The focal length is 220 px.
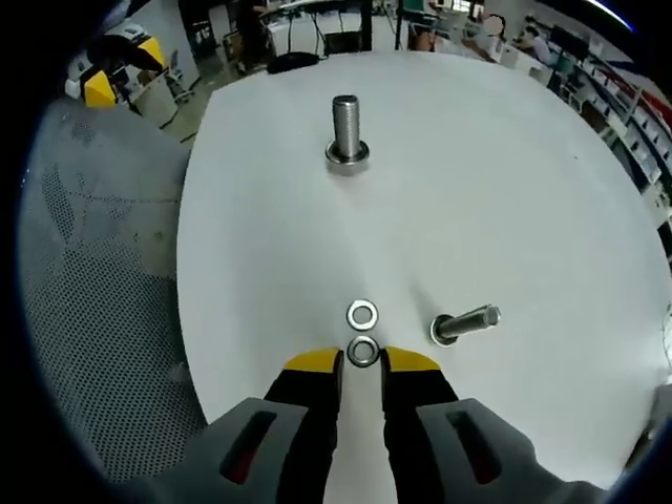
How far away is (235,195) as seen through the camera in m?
0.181

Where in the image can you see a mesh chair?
(95, 315)

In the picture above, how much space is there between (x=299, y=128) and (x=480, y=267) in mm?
231

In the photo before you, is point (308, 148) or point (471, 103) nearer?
point (308, 148)

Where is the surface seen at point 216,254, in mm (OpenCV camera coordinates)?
(-110, 2, 156)

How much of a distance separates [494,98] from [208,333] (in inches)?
21.30

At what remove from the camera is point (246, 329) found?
0.132m

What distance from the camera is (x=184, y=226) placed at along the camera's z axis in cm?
17.0

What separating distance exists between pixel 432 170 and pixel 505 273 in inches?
4.39

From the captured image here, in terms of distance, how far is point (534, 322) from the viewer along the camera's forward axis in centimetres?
12.5

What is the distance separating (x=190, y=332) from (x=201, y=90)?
318.3 centimetres

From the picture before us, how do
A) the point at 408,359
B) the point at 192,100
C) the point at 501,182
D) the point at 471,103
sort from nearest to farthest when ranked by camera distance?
1. the point at 408,359
2. the point at 501,182
3. the point at 471,103
4. the point at 192,100

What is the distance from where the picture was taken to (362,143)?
0.583ft

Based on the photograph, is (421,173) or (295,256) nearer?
(295,256)

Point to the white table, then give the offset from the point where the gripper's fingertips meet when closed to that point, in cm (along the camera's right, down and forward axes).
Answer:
[504, 189], offset (14.0, -11.8, 5.2)

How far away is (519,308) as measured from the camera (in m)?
0.131

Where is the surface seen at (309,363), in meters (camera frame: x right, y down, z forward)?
(-0.019, 0.049, 0.087)

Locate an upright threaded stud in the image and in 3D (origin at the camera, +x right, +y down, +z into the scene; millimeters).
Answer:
(347, 124), at (-5, -93, 144)

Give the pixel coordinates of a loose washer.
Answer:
(362, 352)

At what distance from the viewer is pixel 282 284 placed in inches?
5.70

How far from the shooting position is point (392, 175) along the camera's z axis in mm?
184
